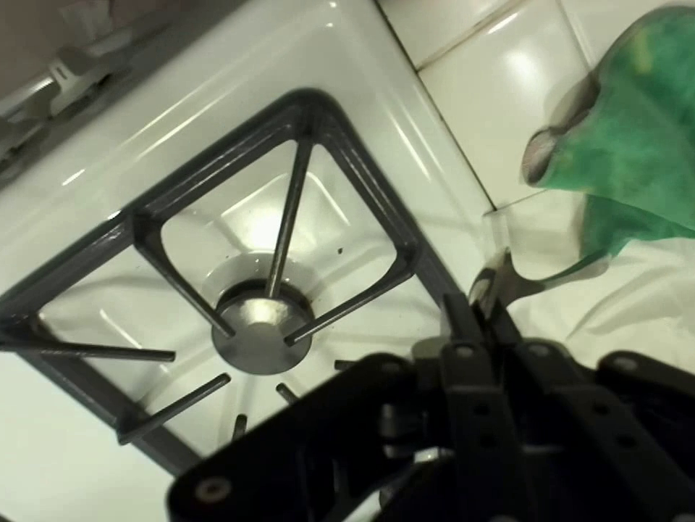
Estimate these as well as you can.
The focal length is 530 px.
Has point [64, 287] got more than 230 millimeters of space between it and the camera? True or false? true
Depth comparison between point [241, 317] and point [590, 161]: which is farther? point [241, 317]
How far into the scene is point [380, 106], counting from the camera? 297 millimeters
Depth to point [468, 199], please. 321 millimeters
What's the depth of point [184, 341] in this frame? 374 millimeters
Estimate the camera's range to point [650, 267]. 330 millimeters
